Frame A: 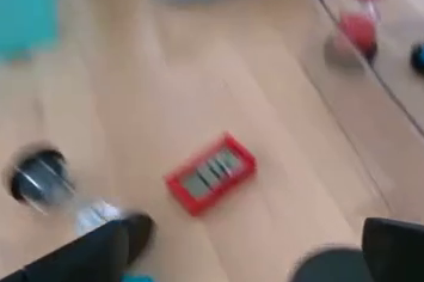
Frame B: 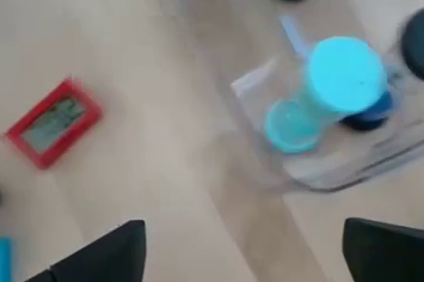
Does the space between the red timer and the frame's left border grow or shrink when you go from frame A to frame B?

shrink

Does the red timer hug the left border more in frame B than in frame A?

yes

